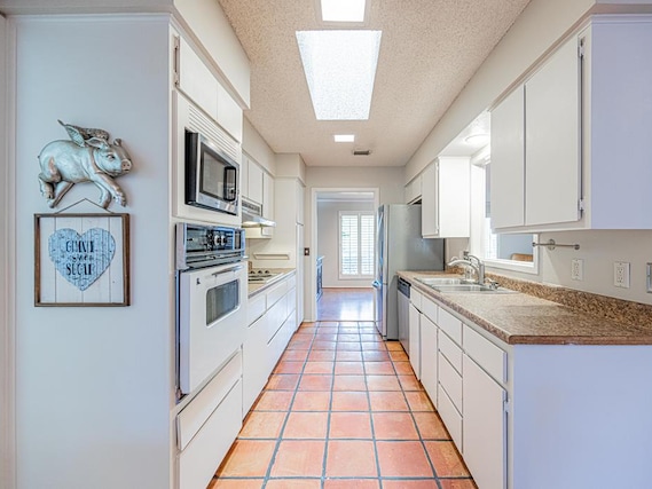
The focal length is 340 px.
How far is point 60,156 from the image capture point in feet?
4.40

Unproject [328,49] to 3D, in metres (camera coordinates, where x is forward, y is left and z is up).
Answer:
(2.24, -0.02, 1.28)

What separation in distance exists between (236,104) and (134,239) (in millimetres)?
1147

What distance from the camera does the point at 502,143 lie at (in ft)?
6.09

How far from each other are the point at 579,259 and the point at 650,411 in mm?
713

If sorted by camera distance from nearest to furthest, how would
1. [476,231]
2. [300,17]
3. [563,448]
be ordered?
1. [563,448]
2. [300,17]
3. [476,231]

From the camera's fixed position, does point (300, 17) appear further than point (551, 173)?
Yes

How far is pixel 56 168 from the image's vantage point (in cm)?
135

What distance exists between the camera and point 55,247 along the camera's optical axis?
1.38 m

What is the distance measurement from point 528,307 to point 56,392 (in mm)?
2174

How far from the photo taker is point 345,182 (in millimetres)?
5226

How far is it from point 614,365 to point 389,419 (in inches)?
58.9

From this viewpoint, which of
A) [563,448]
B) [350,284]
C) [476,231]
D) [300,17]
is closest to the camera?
[563,448]

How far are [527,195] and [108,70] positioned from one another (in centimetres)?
190

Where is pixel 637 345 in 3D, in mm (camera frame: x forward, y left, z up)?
(1201, -1146, -370)

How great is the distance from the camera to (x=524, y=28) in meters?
1.67

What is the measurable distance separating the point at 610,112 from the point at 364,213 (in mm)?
7930

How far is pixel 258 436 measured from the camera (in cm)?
218

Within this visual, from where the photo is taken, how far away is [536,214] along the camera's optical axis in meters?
1.55

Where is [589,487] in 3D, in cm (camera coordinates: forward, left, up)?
(124, -99, -91)

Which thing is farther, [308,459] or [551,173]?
[308,459]

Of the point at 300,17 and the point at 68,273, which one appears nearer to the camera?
the point at 68,273

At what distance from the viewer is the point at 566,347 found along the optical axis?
1239 mm
